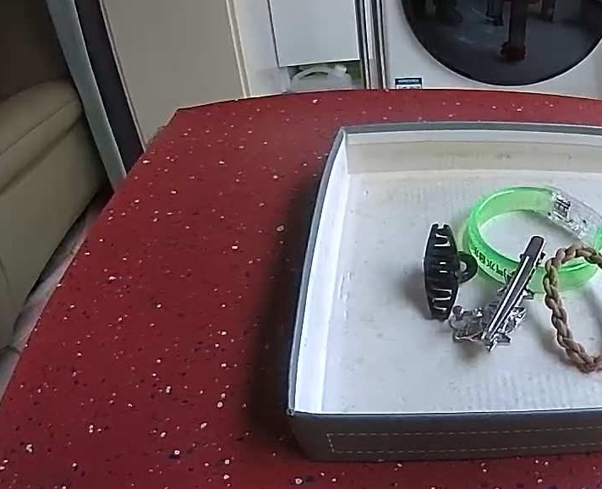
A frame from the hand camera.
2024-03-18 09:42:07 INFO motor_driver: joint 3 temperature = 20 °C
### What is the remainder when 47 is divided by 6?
The remainder is 5

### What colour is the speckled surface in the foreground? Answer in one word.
Red

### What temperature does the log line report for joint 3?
20 °C

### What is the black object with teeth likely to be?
A hair claw clip

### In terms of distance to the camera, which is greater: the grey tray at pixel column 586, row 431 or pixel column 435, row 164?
pixel column 435, row 164

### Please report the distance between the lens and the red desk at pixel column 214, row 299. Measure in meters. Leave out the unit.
0.279

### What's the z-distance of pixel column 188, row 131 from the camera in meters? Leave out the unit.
0.454

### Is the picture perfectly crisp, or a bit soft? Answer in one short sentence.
The picture is a bit soft, with fine details slightly smeared.

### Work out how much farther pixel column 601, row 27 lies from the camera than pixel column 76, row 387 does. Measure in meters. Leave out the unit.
0.770

